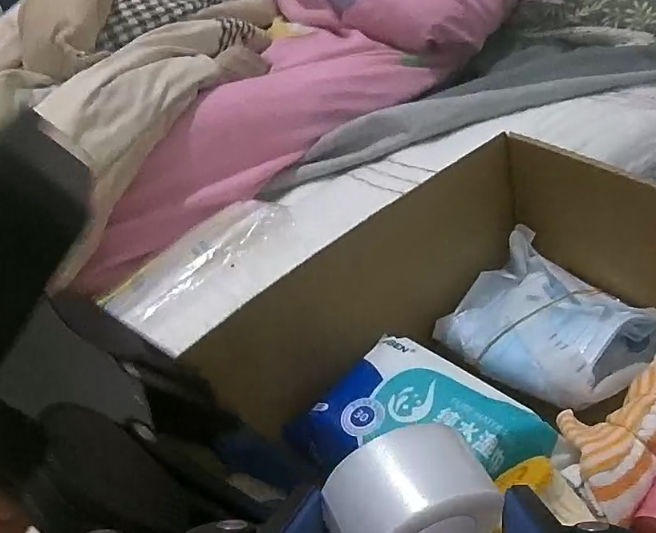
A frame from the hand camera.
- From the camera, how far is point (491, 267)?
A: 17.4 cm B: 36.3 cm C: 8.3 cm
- B: 36.3 cm
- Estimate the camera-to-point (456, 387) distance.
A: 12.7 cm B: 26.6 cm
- B: 26.6 cm
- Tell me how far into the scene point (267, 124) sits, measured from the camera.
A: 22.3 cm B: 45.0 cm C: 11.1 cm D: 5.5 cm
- B: 45.0 cm
